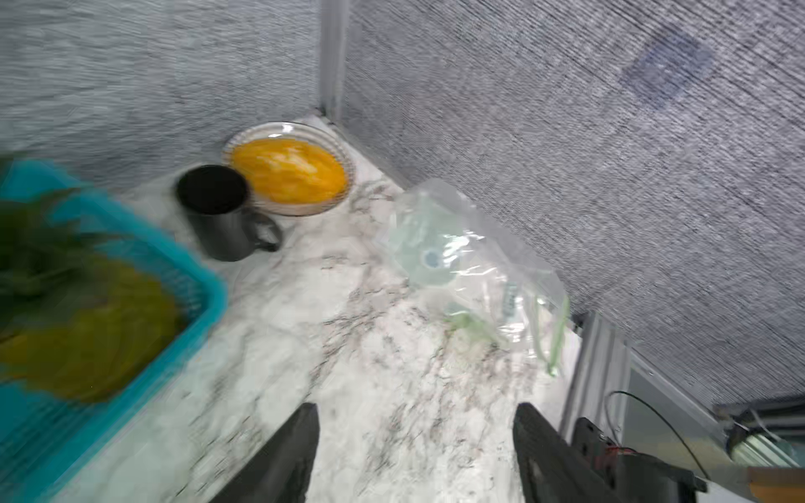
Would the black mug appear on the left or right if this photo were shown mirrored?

right

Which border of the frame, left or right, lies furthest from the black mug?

right

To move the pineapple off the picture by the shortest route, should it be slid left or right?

left

